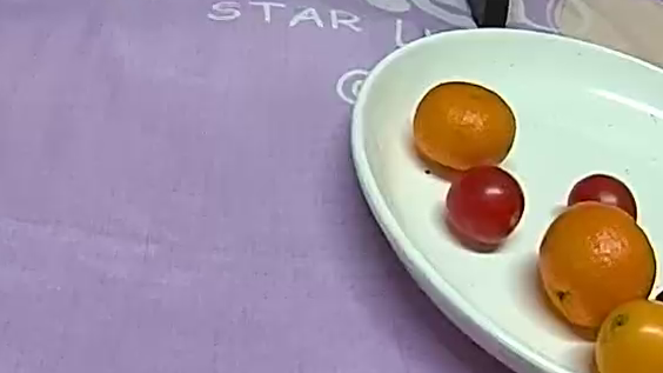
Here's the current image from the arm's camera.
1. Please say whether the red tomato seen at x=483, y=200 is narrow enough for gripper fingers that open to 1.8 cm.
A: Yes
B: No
B
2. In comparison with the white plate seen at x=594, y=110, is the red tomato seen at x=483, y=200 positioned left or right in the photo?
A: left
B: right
A
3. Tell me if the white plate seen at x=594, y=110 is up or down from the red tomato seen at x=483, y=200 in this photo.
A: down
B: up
B
